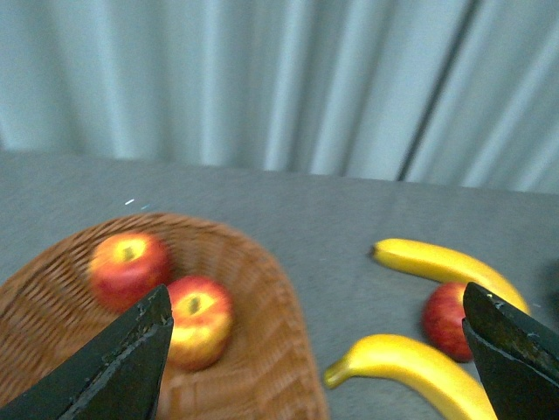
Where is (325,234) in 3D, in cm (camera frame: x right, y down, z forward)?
(6.3, 2.7, 48.1)

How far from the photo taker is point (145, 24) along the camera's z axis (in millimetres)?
461

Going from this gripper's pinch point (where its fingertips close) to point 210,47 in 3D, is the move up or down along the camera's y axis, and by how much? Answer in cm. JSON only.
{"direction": "up", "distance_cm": 24.5}

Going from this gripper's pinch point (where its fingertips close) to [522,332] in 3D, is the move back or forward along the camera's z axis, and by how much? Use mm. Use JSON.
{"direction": "back", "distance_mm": 25}

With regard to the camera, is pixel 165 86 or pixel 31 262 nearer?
pixel 31 262

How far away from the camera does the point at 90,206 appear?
45.5 cm

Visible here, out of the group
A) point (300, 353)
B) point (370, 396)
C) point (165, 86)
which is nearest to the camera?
point (300, 353)

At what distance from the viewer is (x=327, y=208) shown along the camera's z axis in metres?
0.532

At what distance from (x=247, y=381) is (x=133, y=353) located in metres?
0.244

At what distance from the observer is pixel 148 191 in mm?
499

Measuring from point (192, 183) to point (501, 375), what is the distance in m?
0.494

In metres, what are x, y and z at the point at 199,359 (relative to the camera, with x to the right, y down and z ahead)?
(-0.062, 0.112, 0.270)

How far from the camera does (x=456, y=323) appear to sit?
32.5 centimetres

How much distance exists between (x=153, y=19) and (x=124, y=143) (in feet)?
0.605

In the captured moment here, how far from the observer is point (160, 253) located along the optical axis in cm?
30.5

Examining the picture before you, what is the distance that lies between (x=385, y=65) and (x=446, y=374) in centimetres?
42.5

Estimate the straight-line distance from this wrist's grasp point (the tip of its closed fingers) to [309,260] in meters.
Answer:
0.339

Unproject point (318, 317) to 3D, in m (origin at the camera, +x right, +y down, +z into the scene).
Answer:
(0.042, 0.109, 0.371)

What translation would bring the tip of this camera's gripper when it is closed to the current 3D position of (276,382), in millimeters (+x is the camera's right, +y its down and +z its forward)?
(-11, 109, 168)

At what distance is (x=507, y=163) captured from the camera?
62.7 cm

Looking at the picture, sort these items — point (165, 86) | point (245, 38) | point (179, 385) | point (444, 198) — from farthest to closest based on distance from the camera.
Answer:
point (444, 198)
point (165, 86)
point (245, 38)
point (179, 385)

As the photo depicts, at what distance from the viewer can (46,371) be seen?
27.8 cm

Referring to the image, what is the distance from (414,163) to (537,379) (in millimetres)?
583

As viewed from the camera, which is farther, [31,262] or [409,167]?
[409,167]

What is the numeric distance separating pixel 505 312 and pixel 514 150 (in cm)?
65.4

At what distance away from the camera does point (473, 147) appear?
615 mm
